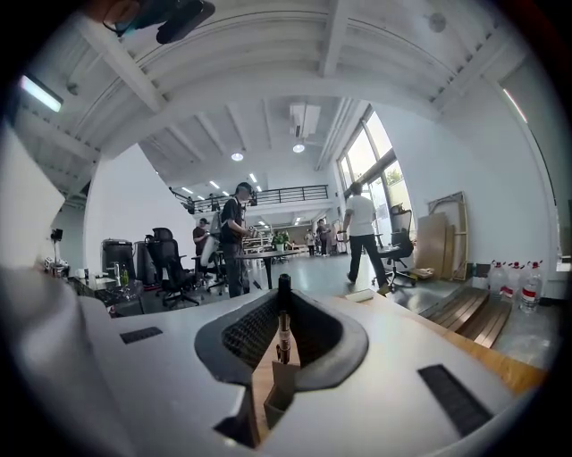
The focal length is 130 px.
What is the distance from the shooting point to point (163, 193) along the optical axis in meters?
3.077

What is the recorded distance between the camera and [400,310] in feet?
1.436

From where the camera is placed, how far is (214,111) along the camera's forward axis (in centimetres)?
357.2

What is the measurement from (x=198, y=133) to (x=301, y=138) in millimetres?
4360

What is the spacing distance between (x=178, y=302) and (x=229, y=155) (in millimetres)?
6811

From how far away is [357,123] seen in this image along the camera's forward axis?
3573 mm

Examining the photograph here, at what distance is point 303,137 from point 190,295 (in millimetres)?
6249

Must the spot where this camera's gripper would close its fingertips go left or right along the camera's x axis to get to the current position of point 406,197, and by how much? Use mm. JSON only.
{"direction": "right", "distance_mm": 2721}

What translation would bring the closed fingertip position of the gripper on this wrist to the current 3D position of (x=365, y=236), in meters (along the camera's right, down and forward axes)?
(1.168, 0.099, 1.719)

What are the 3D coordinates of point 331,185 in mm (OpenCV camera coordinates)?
(2124, -1938, 6100)

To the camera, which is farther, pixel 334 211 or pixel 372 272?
pixel 334 211

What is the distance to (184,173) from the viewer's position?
241.50 inches

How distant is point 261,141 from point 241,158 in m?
1.268

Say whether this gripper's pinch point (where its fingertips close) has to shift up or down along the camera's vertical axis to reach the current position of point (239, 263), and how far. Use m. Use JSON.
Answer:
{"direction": "down", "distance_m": 0.444}

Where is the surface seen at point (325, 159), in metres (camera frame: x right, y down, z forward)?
(1.863, -3.164, 5.891)

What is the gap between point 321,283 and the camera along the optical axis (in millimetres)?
2388

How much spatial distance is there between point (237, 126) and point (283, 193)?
3.565 m

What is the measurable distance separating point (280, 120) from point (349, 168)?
327.7cm

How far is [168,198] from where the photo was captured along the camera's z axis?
10.845 ft

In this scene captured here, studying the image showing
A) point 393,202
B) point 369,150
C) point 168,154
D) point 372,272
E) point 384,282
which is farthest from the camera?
point 168,154

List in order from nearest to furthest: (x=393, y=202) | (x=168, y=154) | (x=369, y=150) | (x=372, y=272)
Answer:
1. (x=372, y=272)
2. (x=393, y=202)
3. (x=369, y=150)
4. (x=168, y=154)

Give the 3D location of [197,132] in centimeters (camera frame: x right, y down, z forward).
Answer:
(-364.0, -384.6, 429.6)

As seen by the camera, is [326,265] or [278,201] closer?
[326,265]

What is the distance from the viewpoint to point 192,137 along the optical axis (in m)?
4.440

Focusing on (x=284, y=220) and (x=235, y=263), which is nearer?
(x=235, y=263)

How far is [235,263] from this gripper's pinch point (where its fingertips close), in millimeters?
1707

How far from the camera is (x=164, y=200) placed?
3094 millimetres
